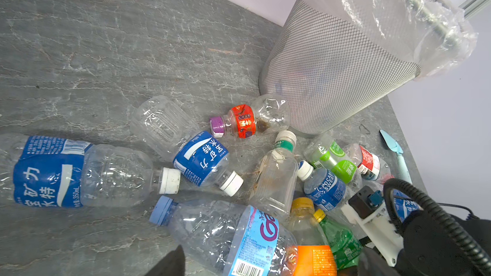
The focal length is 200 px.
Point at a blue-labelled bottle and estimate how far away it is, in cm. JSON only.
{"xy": [185, 145], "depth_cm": 26.1}
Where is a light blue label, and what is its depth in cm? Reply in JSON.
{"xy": [48, 168], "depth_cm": 18.5}
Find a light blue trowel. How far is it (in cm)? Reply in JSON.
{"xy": [392, 144], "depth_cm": 60.5}
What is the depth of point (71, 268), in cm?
21.0
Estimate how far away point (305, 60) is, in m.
0.332
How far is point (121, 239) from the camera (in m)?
0.238
